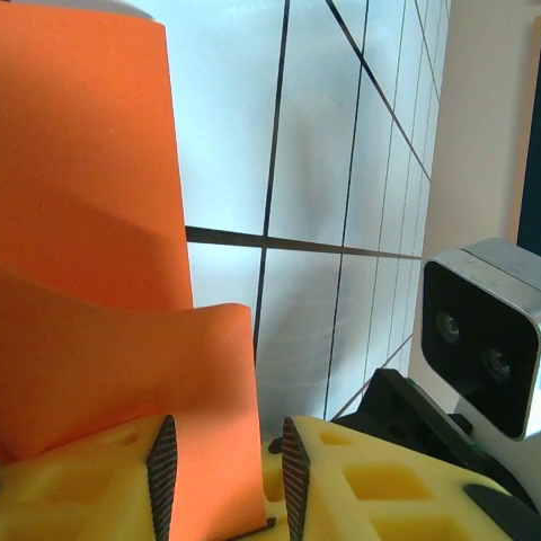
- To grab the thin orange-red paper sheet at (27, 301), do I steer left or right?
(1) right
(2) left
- (2)
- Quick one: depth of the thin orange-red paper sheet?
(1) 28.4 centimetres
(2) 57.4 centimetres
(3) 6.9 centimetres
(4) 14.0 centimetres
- (3)
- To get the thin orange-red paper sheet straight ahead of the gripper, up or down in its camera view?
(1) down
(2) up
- (2)
